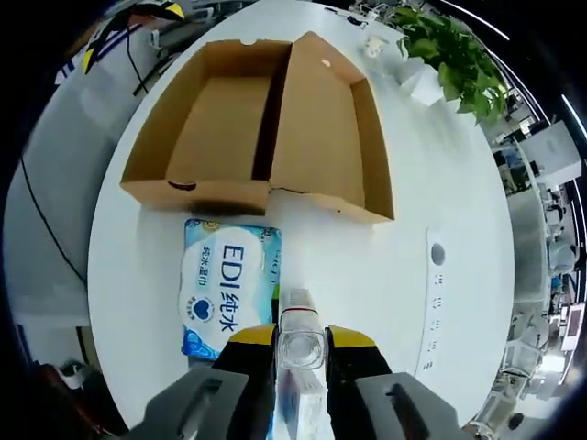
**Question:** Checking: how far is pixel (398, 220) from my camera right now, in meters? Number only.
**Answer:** 0.276

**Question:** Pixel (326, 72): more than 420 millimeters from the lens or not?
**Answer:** no

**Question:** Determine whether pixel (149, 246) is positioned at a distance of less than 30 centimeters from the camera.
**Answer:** yes

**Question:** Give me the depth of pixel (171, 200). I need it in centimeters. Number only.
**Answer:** 16.8

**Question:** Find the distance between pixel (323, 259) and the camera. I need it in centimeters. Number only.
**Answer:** 23.9

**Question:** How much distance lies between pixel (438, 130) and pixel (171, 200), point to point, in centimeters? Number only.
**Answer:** 59.5

